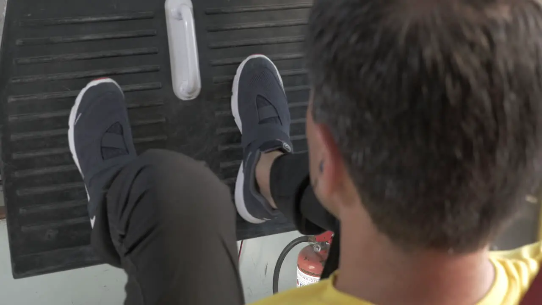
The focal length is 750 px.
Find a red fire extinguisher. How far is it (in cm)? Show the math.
Position in the image: (306, 259)
Edge pixels: (272, 291), (332, 234)
Size in pixels = sqrt((332 - 272)^2 + (291 - 234)^2) = 83 px
Physical size: about 15.6 cm
Depth = focal length * physical size / size in pixels = 750 * 15.6 / 83 = 141.0 cm
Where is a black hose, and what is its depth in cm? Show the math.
Position in the image: (284, 256)
Edge pixels: (272, 292), (300, 236)
Size in pixels = sqrt((300 - 272)^2 + (292 - 236)^2) = 63 px
Physical size: about 12.1 cm
Depth = focal length * physical size / size in pixels = 750 * 12.1 / 63 = 144.0 cm
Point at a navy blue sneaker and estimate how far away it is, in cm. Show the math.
Position in the image: (259, 129)
Edge pixels: (254, 222), (261, 55)
Size in pixels = sqrt((261 - 254)^2 + (222 - 55)^2) = 167 px
Physical size: about 29.4 cm
Depth = focal length * physical size / size in pixels = 750 * 29.4 / 167 = 132.0 cm
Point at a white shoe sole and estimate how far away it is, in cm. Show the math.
Position in the image: (239, 126)
Edge pixels: (243, 217), (249, 56)
Size in pixels = sqrt((249 - 243)^2 + (217 - 56)^2) = 161 px
Physical size: about 28.3 cm
Depth = focal length * physical size / size in pixels = 750 * 28.3 / 161 = 131.8 cm
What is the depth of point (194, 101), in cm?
130.5
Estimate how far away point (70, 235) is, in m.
1.271
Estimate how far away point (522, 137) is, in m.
0.764
